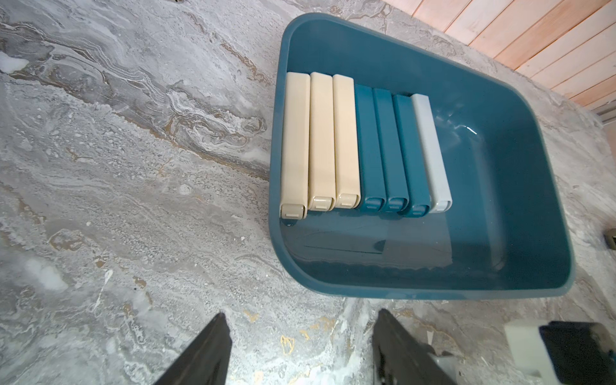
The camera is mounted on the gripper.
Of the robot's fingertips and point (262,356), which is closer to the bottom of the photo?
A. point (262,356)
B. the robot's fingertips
A
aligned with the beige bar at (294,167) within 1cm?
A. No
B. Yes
A
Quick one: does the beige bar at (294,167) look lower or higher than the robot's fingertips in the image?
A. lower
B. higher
B
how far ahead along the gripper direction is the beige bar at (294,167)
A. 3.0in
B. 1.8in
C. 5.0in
C
